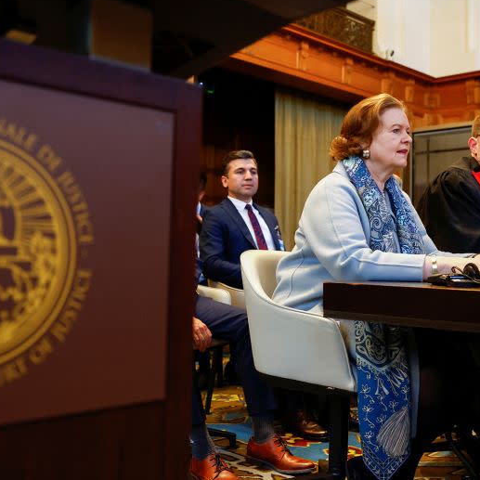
Could you estimate how far the dark trousers at [240, 356] is from the camera in meters? No need to be exact. Digits only.
3.2

Checking: how far is the brown leather shoe at [278, 457] from my camera right now in meters? No need to be exact. Digits only.
2.9

Which is the more distant of the surface at [361, 204] and the man in dark suit at [241, 237]?
man in dark suit at [241, 237]

In the actual world, the dark trousers at [240, 356] is how far from the brown leather shoe at [278, 457] in meters? No need to be exact. Digits only.
0.5

distance from camera to the surface at [105, 94] in meters? No need to be exact. Digits only.
1.2

what's the real distance the surface at [361, 204] to the man in dark suit at [241, 237]
In meters, please. No need to be exact. Digits only.
1.5

What's the distance from my viewpoint to the surface at [79, 19] in meters? No need to be exact. Digits only.
1.2

